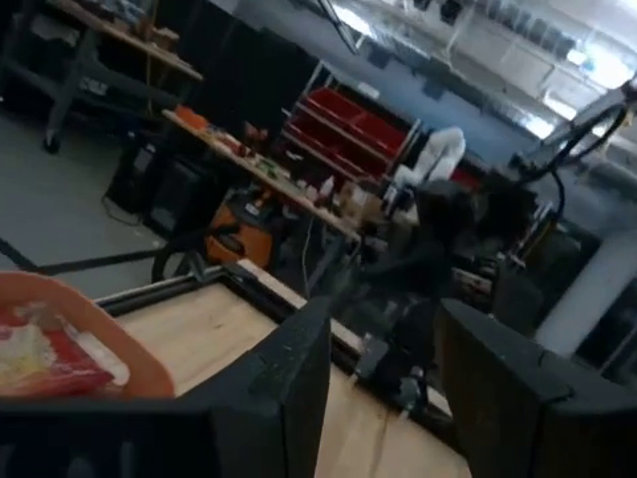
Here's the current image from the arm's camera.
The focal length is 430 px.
The range from the camera to pixel x=576, y=332 is 441cm.
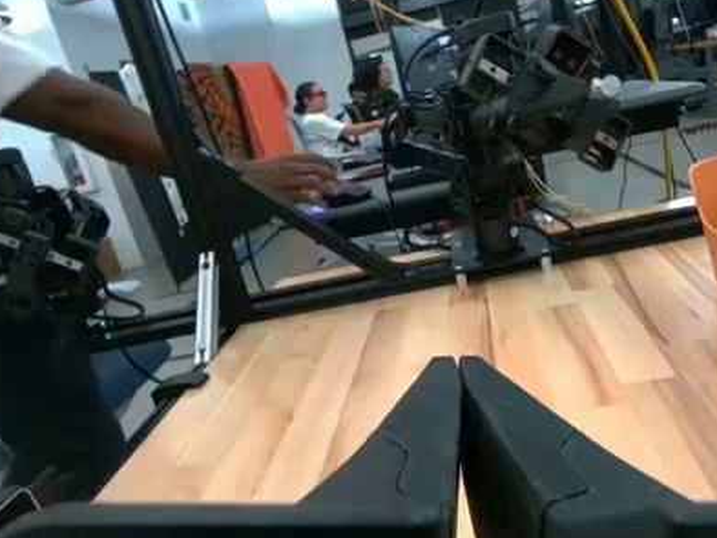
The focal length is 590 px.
The range from the camera to pixel x=22, y=13 is 447cm.
